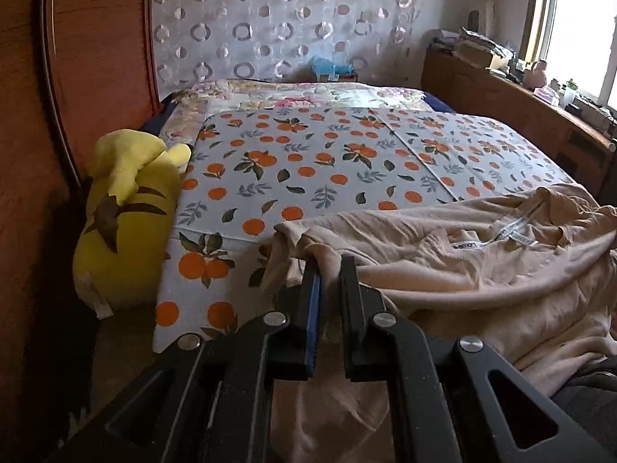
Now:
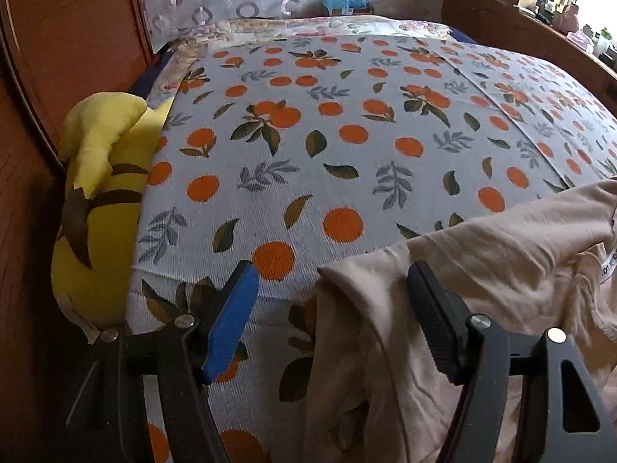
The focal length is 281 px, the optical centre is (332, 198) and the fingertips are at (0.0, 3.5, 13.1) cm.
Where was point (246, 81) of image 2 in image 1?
[244, 137]
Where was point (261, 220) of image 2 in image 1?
[249, 209]
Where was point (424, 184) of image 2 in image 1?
[343, 198]
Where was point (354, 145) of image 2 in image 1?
[305, 177]
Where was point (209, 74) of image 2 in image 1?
[219, 129]
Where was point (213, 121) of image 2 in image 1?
[223, 159]
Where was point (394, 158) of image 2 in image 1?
[328, 184]
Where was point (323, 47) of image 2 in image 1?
[298, 116]
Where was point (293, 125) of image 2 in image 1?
[271, 165]
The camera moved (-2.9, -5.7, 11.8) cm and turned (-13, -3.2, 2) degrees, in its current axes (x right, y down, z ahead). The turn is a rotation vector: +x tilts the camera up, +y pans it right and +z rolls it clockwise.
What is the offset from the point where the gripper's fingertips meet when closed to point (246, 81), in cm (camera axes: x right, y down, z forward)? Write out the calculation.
Match in image 1: (244, 137)
Lens distortion: too large to triangulate
Estimated depth ≈ 23.6 cm
Right of the camera ≈ -8.0 cm
Down from the camera ≈ -10.9 cm
Offset = (right, down, depth) - fingertips = (-8.0, -10.9, 23.6) - (0.0, 3.5, 13.1) = (-8.0, -14.4, 10.5) cm
Between the fingers? no
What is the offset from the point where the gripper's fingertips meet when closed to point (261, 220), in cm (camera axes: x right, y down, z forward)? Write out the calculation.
Match in image 1: (249, 209)
Lens distortion: small
Corrected for the turn = (249, 209) rotated by (13, 3.2, -2) degrees = (264, 148)
Shift in y = 148 - 220 = -72 px
Pixels from centre = 148 - 198 = -50 px
Depth = (focal length * move down - pixels from centre * move ahead) / shift = (281 * (-5.7) - (-50) * 11.8) / (-72) = (-1601.7 - (-590)) / (-72) = -1011.7 / (-72) = 14.1 cm
Right of the camera ≈ -3.7 cm
Down from the camera ≈ 1.2 cm
Offset = (right, down, depth) - fingertips = (-3.7, 1.2, 14.1) - (0.0, 3.5, 13.1) = (-3.7, -2.3, 1.0) cm
Between the fingers? no
